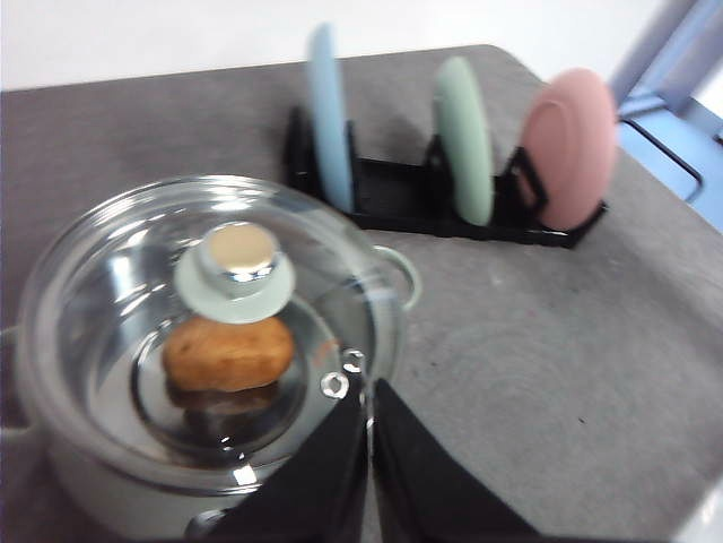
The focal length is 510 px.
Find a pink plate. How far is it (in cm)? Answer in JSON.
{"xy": [568, 135], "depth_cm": 60.0}
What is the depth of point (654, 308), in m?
0.698
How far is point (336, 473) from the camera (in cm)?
8.3
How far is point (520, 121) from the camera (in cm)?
92.8
